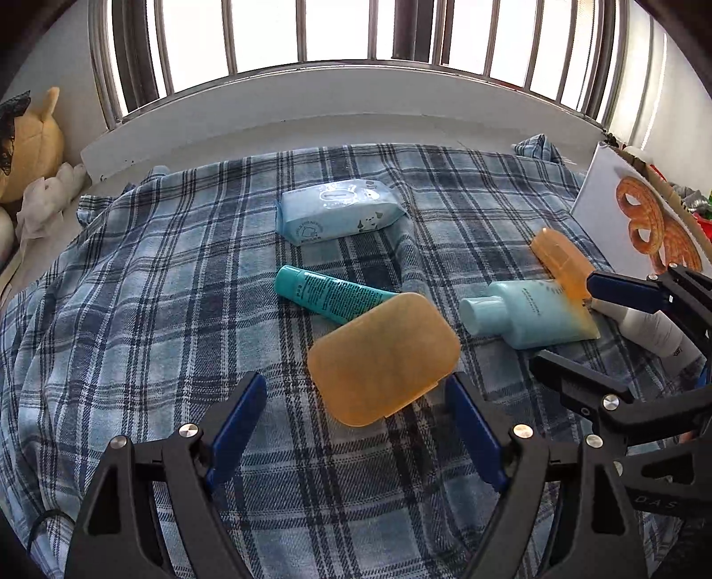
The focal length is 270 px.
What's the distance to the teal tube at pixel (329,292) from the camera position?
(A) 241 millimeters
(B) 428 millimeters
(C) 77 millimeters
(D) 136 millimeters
(D)
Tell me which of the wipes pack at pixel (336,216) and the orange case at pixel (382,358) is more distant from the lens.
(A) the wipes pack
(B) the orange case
(A)
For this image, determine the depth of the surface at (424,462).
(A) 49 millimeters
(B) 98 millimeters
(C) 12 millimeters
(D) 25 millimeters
(B)
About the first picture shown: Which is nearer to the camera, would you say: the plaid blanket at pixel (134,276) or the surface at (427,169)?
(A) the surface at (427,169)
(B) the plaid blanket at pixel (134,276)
(B)
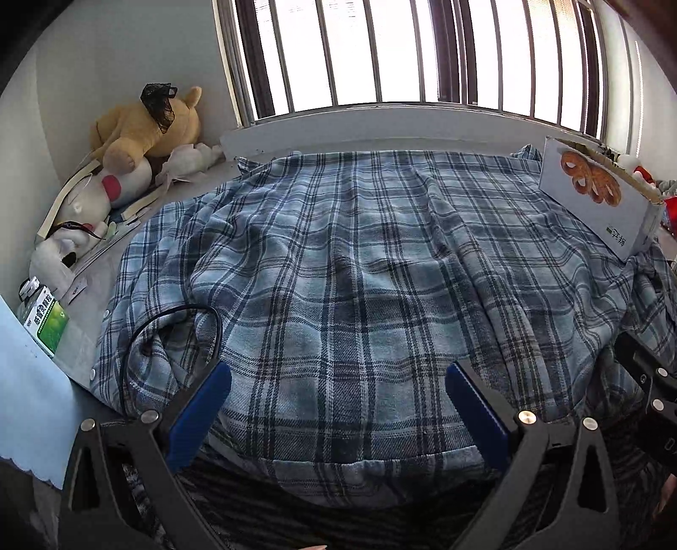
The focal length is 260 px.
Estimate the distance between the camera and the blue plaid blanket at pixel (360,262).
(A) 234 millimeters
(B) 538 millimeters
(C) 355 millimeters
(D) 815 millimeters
(A)
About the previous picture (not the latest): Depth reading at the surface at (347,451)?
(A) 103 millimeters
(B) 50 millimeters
(A)
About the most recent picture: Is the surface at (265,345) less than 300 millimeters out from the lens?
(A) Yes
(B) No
(A)
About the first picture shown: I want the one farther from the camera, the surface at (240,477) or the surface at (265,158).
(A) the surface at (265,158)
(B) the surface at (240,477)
(A)
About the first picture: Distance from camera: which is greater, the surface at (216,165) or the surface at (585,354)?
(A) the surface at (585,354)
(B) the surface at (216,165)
(B)
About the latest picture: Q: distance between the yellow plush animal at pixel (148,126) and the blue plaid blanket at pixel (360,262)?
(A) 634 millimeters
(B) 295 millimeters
(A)
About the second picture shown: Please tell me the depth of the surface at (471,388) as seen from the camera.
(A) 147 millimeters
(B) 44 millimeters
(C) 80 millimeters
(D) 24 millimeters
(C)
